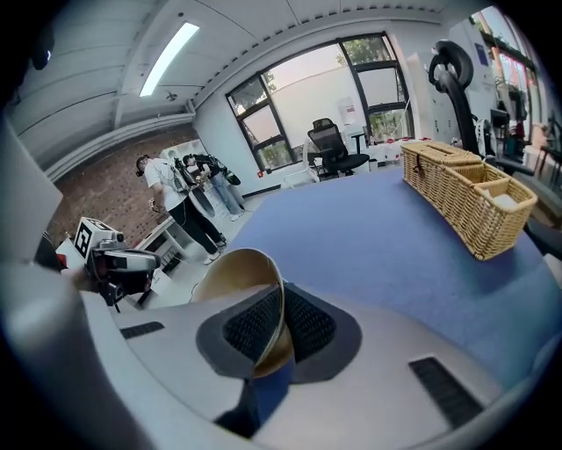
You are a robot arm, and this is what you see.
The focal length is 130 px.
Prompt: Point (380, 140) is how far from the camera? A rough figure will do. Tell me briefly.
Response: The camera sees point (380, 140) at a depth of 207 centimetres.

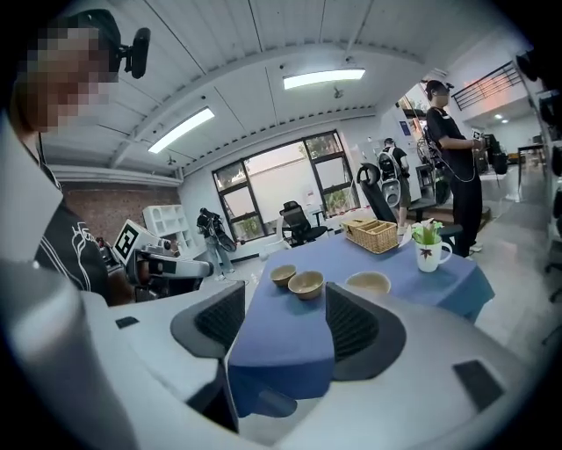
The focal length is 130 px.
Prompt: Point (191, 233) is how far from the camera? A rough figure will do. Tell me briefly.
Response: The camera sees point (191, 233) at a depth of 325 centimetres.

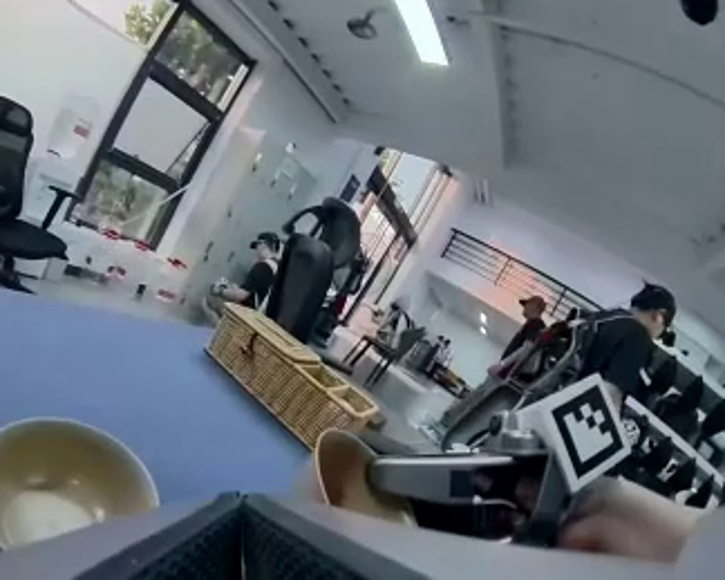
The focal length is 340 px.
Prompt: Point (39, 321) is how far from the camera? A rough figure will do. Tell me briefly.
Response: The camera sees point (39, 321) at a depth of 30 centimetres.

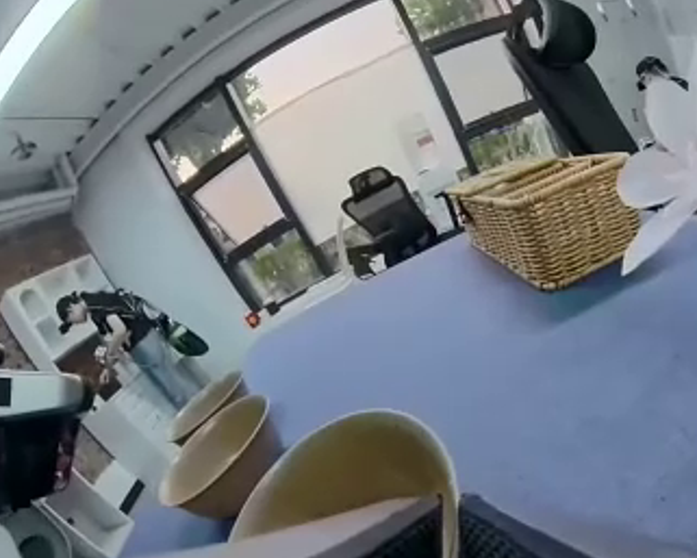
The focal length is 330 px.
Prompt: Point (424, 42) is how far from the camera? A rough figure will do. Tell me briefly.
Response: The camera sees point (424, 42) at a depth of 274 centimetres.

